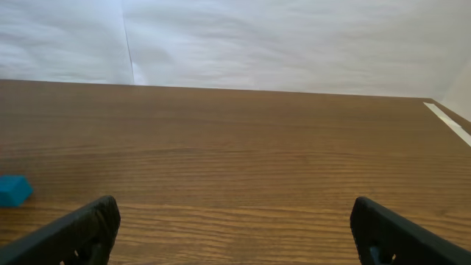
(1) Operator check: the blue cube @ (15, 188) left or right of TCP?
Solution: Hmm, left.
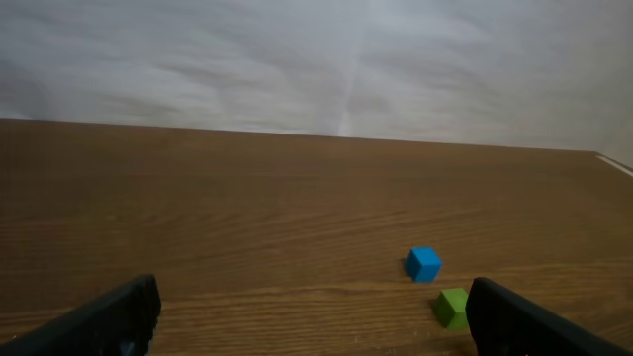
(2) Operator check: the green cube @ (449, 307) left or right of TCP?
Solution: Hmm, right.
